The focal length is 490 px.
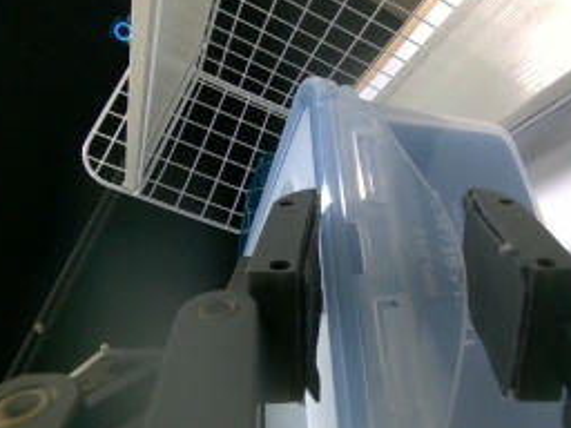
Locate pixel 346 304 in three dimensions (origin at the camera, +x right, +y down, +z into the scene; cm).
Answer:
(1.2, 1.7, 9.2)

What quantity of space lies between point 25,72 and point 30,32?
13.5 centimetres

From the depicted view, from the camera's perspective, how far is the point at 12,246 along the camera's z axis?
1.397 meters

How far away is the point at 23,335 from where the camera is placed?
135.3 cm

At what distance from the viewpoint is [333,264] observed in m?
0.096

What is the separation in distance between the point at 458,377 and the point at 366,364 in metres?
0.021

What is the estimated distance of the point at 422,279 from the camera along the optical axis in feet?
0.322

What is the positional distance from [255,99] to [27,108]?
1212mm

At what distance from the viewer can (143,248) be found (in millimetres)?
1497

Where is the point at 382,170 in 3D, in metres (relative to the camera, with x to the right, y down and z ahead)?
(0.024, -0.010, 0.115)

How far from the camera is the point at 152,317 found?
1.446m

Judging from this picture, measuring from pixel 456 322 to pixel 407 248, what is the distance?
0.018 meters

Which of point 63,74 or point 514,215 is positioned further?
point 63,74

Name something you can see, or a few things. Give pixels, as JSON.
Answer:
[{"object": "rack", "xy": [213, 103]}]

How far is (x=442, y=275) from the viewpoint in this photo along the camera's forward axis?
102 mm

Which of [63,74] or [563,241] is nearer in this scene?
[563,241]

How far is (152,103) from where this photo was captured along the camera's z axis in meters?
0.335

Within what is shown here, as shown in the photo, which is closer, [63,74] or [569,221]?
[569,221]
